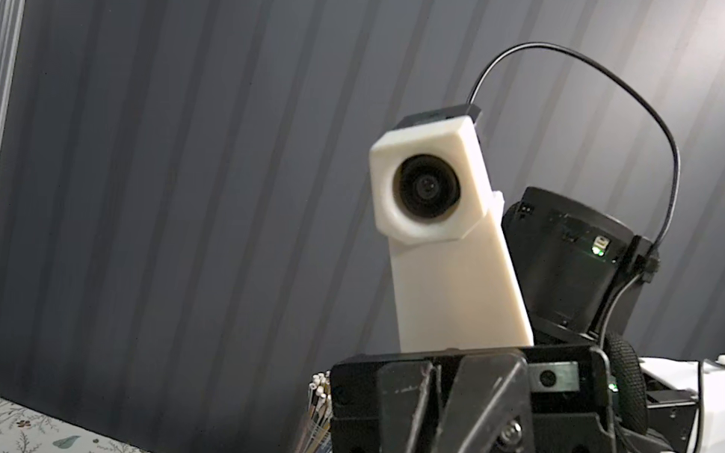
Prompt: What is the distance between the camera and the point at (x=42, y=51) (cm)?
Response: 65.3

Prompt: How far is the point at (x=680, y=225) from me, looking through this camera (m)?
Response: 0.599

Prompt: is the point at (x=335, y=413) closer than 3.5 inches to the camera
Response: No.

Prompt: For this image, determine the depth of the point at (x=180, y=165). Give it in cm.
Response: 64.6

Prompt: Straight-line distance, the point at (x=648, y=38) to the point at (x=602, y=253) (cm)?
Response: 46.6

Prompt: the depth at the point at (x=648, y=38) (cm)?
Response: 59.0

